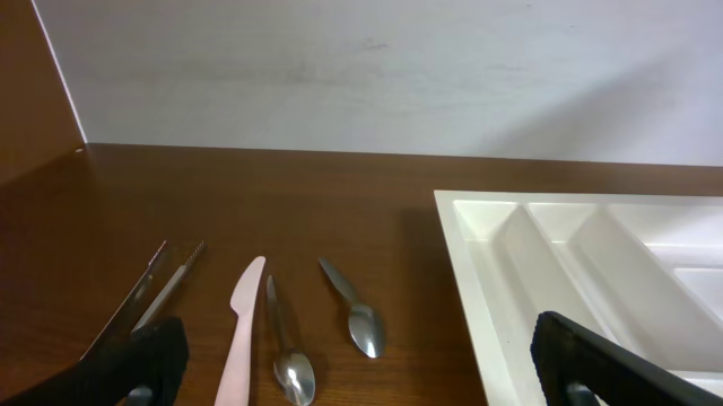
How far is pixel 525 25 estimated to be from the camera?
1.672 ft

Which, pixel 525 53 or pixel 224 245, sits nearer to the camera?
pixel 224 245

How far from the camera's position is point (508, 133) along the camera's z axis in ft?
1.928

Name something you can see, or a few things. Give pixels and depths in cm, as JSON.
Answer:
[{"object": "knife", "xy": [240, 328], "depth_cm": 30.2}, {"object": "light wall", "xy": [373, 68], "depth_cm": 55.3}]

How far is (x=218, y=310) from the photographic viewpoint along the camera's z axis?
1.047ft

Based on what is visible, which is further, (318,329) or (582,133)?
(582,133)

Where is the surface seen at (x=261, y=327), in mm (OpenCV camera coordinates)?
(-84, 103, 304)

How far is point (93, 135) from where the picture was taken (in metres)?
0.639

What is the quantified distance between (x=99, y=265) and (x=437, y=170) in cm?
44.5

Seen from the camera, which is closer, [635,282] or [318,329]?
[318,329]

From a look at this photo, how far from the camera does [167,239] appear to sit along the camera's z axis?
1.337 feet

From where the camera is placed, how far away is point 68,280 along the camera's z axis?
0.349 m

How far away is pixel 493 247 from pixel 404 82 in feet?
0.960

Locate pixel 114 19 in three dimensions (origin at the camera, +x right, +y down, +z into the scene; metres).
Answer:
(-0.371, -0.275, 0.541)

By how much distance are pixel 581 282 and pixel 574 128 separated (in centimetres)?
31.8

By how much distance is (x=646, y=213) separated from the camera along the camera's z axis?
1.274 ft

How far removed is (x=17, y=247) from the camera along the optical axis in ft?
1.286

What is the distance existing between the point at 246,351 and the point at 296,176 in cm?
30.3
